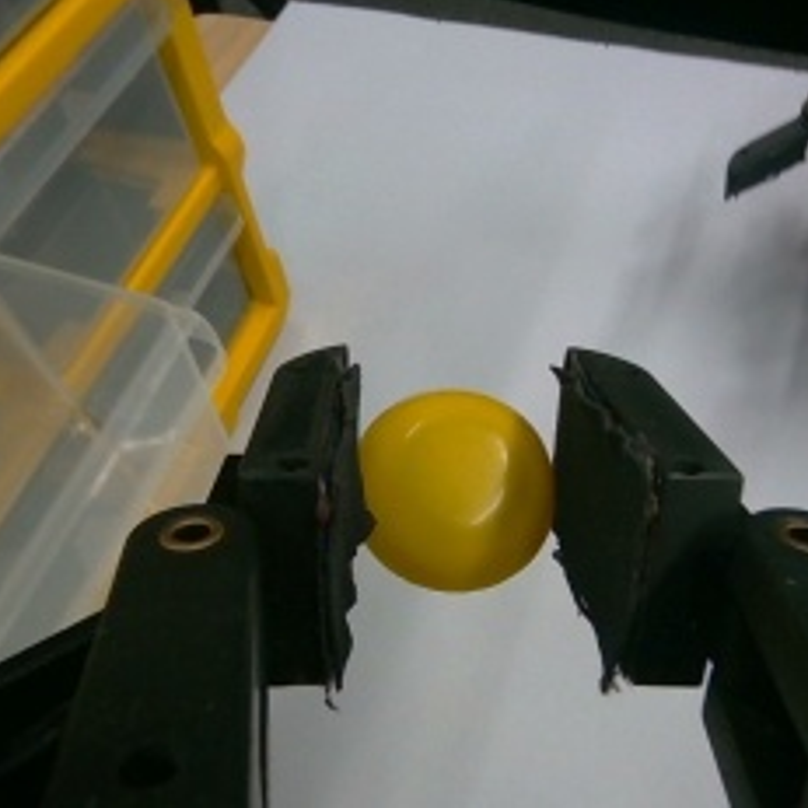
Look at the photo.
Operator: gripper aperture needed for the yellow ball at (459, 477)? A rough figure will do.
Robot: 23 millimetres.
Operator: Camera-to-yellow ball at (459, 477) range? A rough figure will do.
Robot: 89 millimetres.
